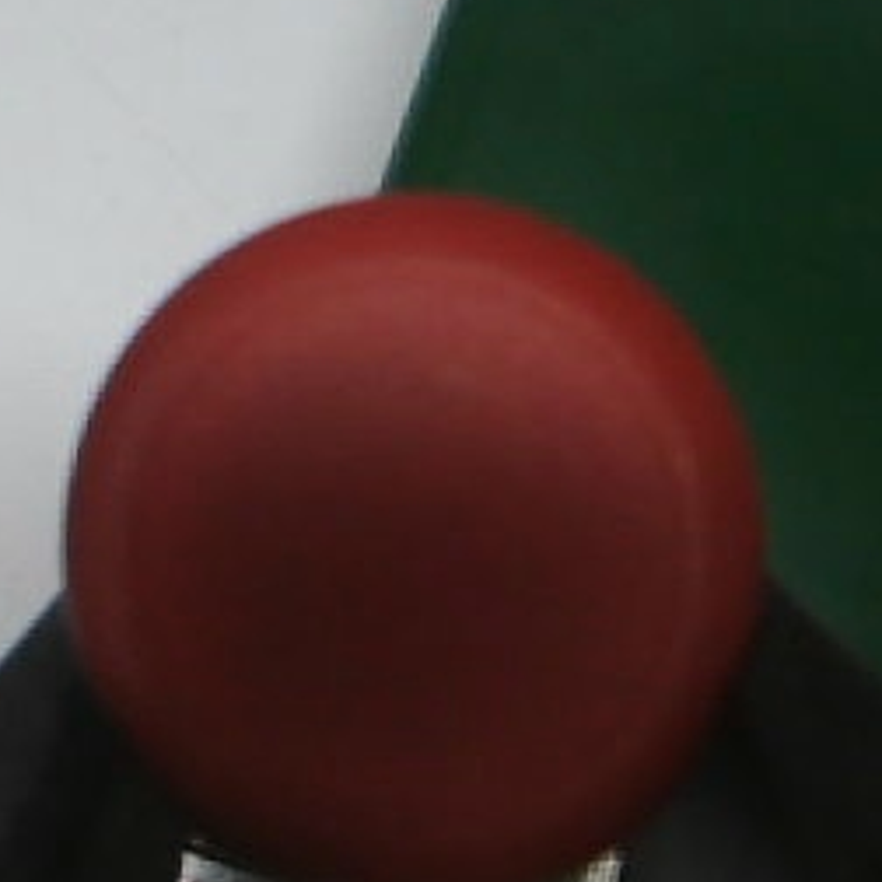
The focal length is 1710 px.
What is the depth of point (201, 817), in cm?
9.1
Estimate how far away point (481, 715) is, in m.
0.09
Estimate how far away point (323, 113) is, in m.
0.32
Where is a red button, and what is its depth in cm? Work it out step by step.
Location: (418, 537)
Edge pixels: (256, 854), (567, 231)
Apparent span = √((567 − 256)² + (854 − 231)²) = 696 px
True span ≈ 3.9 cm
Depth = focal length × true span ÷ apparent span = 1710 × 3.9 ÷ 696 = 9.6 cm
